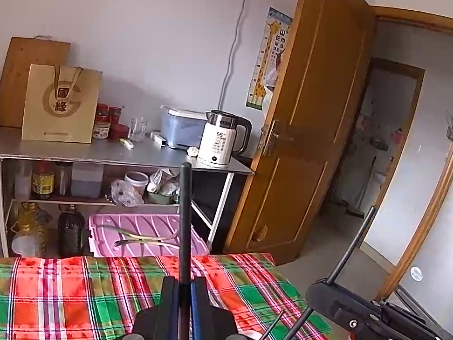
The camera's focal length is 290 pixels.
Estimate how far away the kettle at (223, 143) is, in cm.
129.4
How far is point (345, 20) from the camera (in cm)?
116.5
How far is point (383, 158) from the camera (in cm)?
320.7
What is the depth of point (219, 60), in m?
1.471
